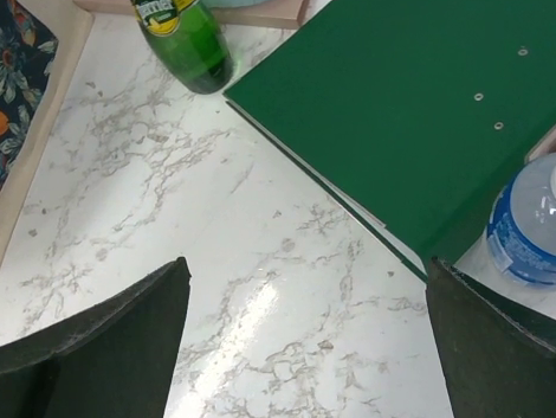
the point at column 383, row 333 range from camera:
37.8 centimeters
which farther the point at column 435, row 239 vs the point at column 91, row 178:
the point at column 91, row 178
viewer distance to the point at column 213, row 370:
40.9 centimeters
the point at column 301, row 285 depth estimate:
41.1 centimeters
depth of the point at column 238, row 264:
43.4 centimeters
